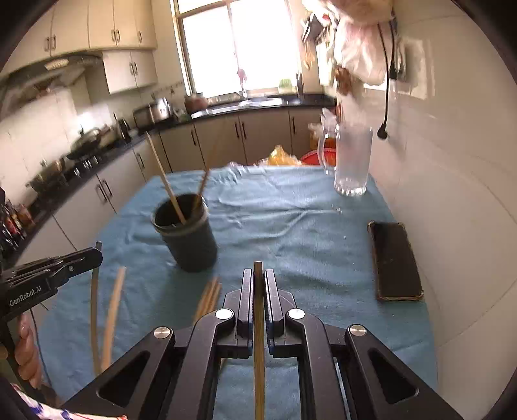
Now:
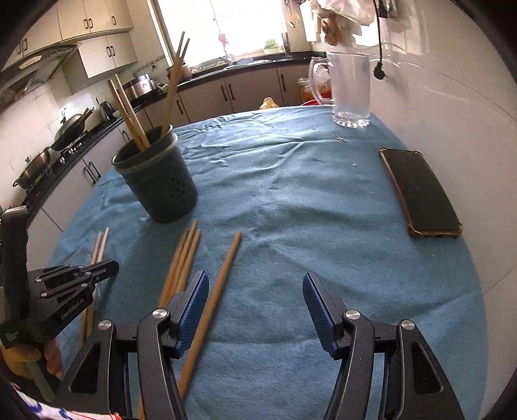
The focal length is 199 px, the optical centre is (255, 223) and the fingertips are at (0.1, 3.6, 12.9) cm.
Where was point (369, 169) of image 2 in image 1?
[356, 241]
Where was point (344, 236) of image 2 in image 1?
[326, 298]
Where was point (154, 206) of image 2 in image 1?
[184, 260]
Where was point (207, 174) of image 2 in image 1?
[225, 233]
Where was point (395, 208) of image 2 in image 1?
[369, 277]
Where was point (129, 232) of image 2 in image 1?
[157, 273]
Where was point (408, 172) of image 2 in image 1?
[387, 244]
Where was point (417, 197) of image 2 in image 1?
[389, 268]
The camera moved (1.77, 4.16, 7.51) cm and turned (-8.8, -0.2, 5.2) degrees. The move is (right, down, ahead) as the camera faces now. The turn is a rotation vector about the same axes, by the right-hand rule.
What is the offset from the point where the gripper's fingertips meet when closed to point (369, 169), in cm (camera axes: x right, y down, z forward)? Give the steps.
Match in image 1: (356, 241)
Lens distortion: too large to triangulate
Depth by eye: about 22.8 cm
Right of the camera: about 15.4 cm
Down from the camera: about -7.3 cm
From the fingertips = (right, down, depth) - fingertips = (15.4, -7.3, 22.8) - (0.1, 3.6, 12.9) = (15.3, -10.9, 9.9) cm
Between the fingers? no
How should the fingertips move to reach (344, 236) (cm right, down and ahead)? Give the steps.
Match in image 1: (326, 298)
Lens distortion: too large to triangulate
Depth by eye: about 17.5 cm
Right of the camera: about 8.5 cm
Down from the camera: about 1.2 cm
From the fingertips = (right, down, depth) - fingertips = (8.5, 1.2, 17.5) - (0.1, 3.6, 12.9) = (8.4, -2.4, 4.6) cm
Between the fingers? no
